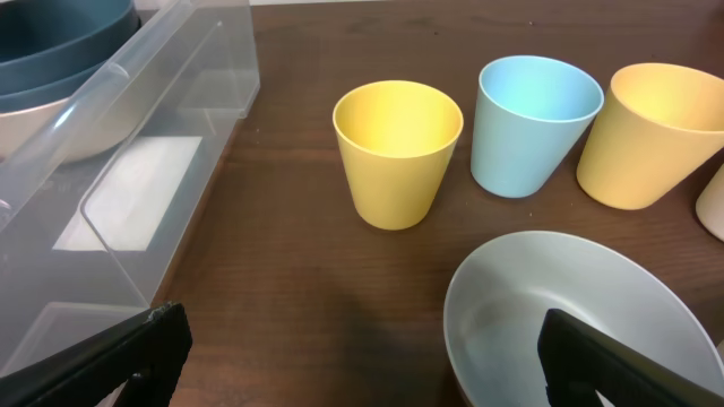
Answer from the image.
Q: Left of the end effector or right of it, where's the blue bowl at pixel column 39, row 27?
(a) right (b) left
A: (b) left
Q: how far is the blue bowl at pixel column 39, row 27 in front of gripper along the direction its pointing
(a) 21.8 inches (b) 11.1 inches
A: (b) 11.1 inches
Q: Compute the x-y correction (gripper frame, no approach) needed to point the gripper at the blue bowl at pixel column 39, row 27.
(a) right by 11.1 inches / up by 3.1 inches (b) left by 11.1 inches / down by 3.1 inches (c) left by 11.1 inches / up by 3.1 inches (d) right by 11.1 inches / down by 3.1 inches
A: (c) left by 11.1 inches / up by 3.1 inches
